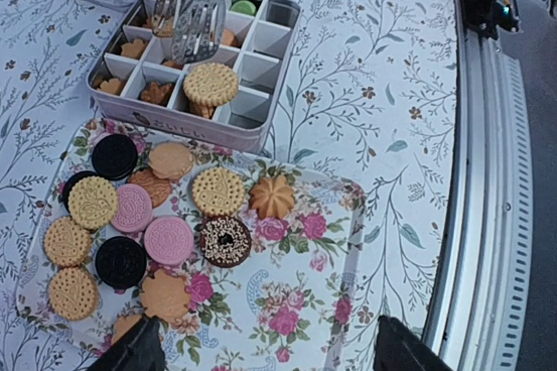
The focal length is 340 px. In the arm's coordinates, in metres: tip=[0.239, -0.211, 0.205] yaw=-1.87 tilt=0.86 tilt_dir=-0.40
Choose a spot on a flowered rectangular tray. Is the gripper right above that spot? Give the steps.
Flowered rectangular tray: pixel (261, 334)
Where the gripper would land: (242, 315)
Error right in the picture ≈ 0.017 m
Error up in the picture ≈ -0.017 m
Picture right, in the arm's axes = (cos(yaw), sin(yaw)) = (cos(-1.87), sin(-1.87)) = (-0.295, -0.956)
Picture up, in the arm's axes = (-sin(yaw), cos(yaw)) = (0.956, -0.295)
Move = error right × picture right + error up × picture up = 0.017 × (-0.295, -0.956) + (-0.017) × (0.956, -0.295) = (-0.021, -0.011) m
Target = tip + move = (0.239, -0.211) + (-0.021, -0.011) = (0.218, -0.222) m
Length of the move = √((-0.021)² + (-0.011)²) = 0.024 m
Lined up (within 0.02 m)? 0.024 ≥ 0.02, so no
